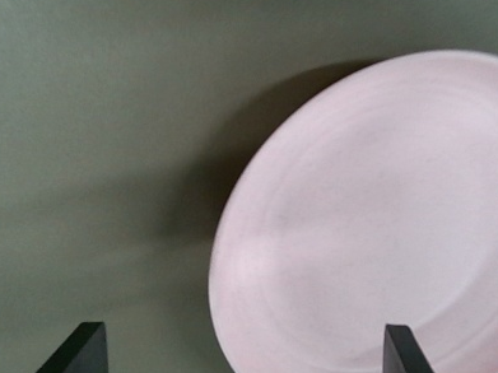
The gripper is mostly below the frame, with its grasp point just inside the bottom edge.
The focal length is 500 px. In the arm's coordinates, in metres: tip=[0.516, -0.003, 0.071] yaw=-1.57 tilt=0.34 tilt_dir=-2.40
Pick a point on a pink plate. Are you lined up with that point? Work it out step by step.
Pink plate: at (404, 234)
Spot straight below the gripper: (221, 271)
Error right in the image ≈ 0.098 m
Error up in the image ≈ -0.005 m (measured parallel to the ground, though from here the point appears above the landing spot)
Image right, in the arm's axes = (cos(yaw), sin(yaw)) = (cos(-1.57), sin(-1.57)) = (0.001, -1.000)
Image up, in the arm's axes = (-sin(yaw), cos(yaw)) = (1.000, 0.001)
Move = error right * image right + error up * image up = 0.098 * (0.001, -1.000) + (-0.005) * (1.000, 0.001) = (-0.005, -0.098) m
Goal = tip + move = (0.516, -0.003) + (-0.005, -0.098) = (0.511, -0.101) m
Length of the move = sqrt((-0.005)^2 + (-0.098)^2) = 0.098 m
Lined up (within 0.02 m)? 0.098 >= 0.02, so no
